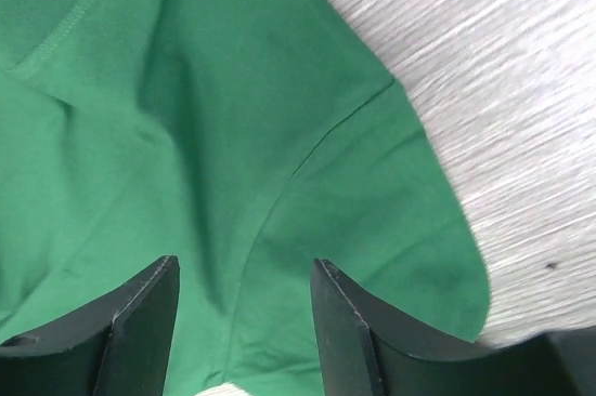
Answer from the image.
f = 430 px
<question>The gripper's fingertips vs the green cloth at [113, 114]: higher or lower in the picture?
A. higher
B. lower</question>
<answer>B. lower</answer>
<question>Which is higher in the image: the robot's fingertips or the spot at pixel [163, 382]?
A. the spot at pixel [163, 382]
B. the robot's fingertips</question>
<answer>B. the robot's fingertips</answer>
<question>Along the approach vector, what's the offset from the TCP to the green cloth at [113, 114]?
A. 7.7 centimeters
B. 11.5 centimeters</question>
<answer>A. 7.7 centimeters</answer>
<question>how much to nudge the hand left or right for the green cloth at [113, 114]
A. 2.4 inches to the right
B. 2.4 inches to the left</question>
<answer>B. 2.4 inches to the left</answer>
